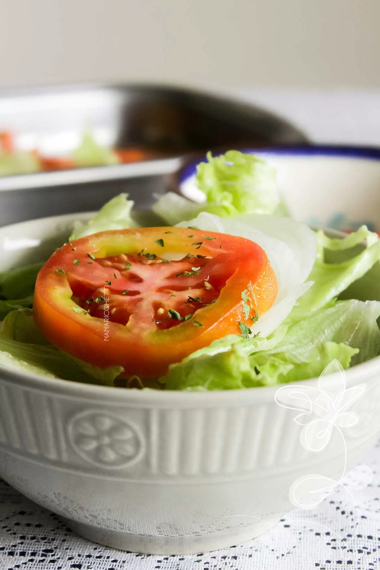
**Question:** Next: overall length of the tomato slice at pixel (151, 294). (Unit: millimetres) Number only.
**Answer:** 73

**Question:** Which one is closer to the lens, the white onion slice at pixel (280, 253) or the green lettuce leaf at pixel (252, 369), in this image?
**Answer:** green lettuce leaf

